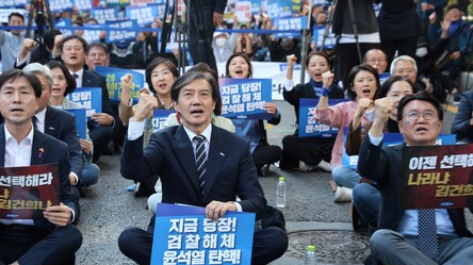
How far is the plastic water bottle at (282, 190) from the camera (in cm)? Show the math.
Edges: (281, 176), (281, 208)
Actual size ≈ 29.7 cm
Size in the image = 208 − 176 = 32 px
Focal length ≈ 780 px
Distance from the camera = focal length × actual size ÷ size in the image = 780 × 29.7 ÷ 32 = 723.9 cm
